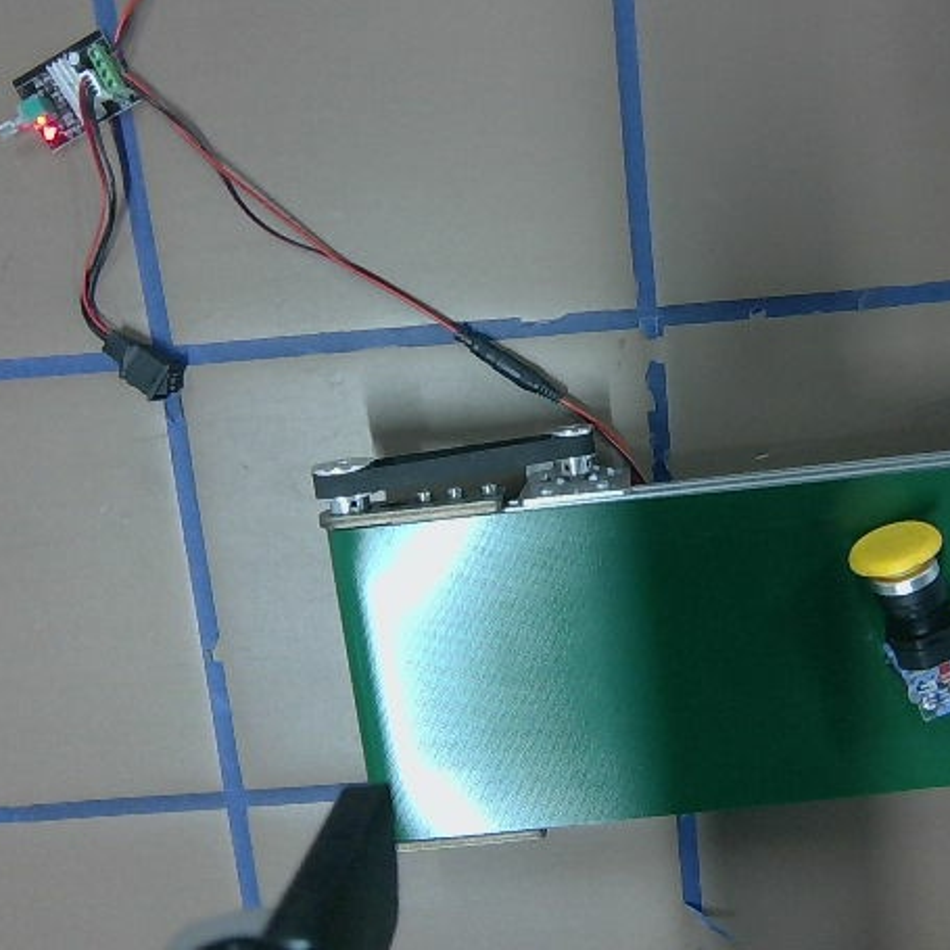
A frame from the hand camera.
For alignment with the yellow-capped button at <890, 552>, the direction of travel is right.
Counting only the direction the gripper points, the yellow-capped button at <890, 552> is ahead of the jaw tips by 25 centimetres.
